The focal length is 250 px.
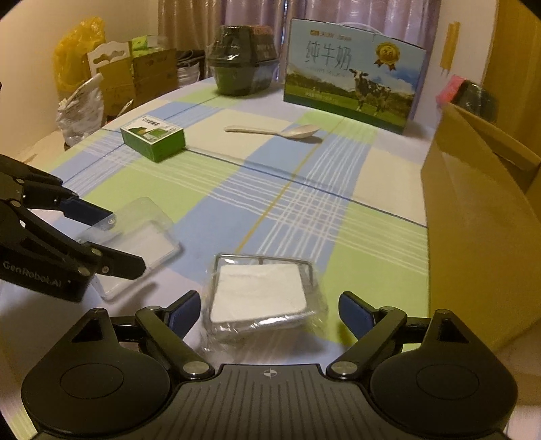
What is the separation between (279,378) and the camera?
2.13 inches

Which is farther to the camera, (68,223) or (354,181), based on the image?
(354,181)

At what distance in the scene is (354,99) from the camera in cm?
44.3

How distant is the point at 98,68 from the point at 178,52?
549mm

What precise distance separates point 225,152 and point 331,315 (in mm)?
259

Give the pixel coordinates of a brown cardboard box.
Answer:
(473, 210)

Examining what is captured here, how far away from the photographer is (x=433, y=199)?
0.256m

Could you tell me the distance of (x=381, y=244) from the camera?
23.5cm

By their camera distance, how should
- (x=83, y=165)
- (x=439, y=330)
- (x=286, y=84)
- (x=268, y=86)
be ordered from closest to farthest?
(x=439, y=330) < (x=83, y=165) < (x=286, y=84) < (x=268, y=86)

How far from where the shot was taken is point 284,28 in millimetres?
1069

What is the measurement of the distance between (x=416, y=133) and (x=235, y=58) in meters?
0.432

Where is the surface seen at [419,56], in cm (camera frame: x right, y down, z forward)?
(27.8, -32.9, 31.8)

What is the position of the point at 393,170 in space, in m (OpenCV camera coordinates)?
(0.187, -0.096, 0.341)

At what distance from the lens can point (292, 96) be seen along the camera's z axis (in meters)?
0.493

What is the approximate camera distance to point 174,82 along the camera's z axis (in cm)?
118.7

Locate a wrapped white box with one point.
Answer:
[262, 296]

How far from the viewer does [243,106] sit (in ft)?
1.556

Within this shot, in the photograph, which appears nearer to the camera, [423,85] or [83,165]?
[83,165]

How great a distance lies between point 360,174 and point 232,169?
0.169 meters
